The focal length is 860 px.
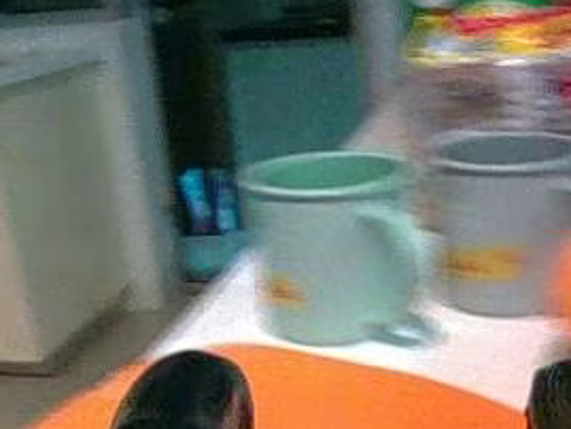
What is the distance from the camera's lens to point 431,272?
462 millimetres

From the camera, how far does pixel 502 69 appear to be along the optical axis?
0.518 m

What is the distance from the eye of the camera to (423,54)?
1.766ft

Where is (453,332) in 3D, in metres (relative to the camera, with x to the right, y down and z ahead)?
(0.083, 0.058, 0.421)

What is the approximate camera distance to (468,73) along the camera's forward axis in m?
0.523

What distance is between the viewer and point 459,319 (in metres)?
0.432

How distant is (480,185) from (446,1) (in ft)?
0.782

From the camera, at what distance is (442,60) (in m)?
0.528

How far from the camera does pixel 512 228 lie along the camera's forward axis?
1.350 feet

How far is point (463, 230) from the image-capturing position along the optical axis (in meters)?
0.424

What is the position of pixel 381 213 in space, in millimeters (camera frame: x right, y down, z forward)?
(43, 0, 390)

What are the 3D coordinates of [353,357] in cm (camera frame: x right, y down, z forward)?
(3.2, 6.8, 40.5)

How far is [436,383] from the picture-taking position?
0.335 metres
